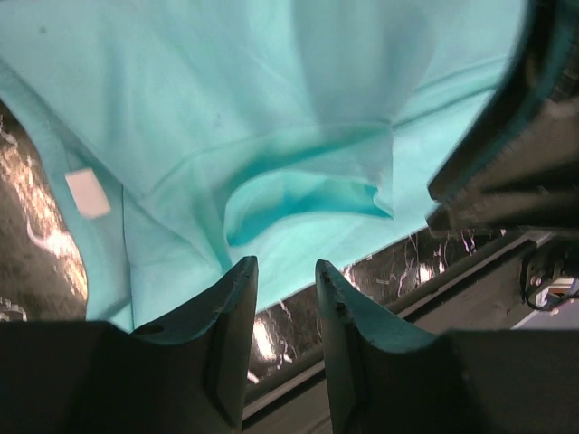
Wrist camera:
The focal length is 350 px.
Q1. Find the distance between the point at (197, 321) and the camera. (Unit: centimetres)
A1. 7.9 cm

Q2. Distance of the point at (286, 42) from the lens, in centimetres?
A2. 22.1 cm

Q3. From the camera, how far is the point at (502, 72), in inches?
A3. 12.9 in

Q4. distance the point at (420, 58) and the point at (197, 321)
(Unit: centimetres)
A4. 27.6 cm

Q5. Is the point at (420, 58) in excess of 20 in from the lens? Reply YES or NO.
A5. NO

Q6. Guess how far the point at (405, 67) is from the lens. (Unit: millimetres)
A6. 270 mm

